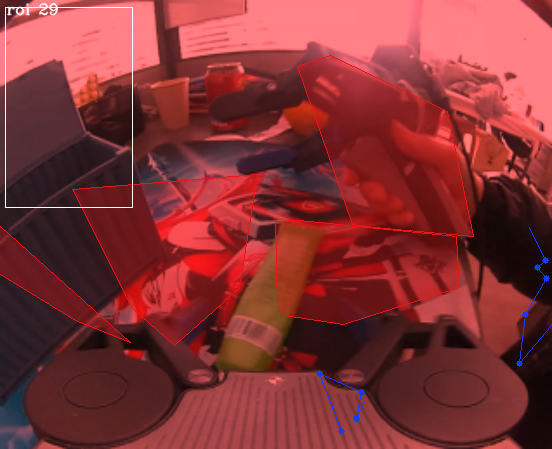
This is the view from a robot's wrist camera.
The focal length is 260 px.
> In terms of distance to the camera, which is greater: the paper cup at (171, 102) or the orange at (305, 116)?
paper cup
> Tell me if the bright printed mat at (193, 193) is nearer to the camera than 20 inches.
yes
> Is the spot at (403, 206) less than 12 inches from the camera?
yes
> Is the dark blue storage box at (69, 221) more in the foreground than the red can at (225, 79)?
yes
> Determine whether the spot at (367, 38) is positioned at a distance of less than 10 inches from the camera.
no
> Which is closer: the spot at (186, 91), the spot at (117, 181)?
spot at (117, 181)
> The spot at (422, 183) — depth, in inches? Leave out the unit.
7.2
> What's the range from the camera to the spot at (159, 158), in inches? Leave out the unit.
13.6
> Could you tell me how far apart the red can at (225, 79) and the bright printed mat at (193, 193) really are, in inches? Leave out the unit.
8.5
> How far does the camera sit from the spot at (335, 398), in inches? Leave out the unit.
2.0
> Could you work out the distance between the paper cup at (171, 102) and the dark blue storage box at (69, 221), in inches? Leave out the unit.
15.5
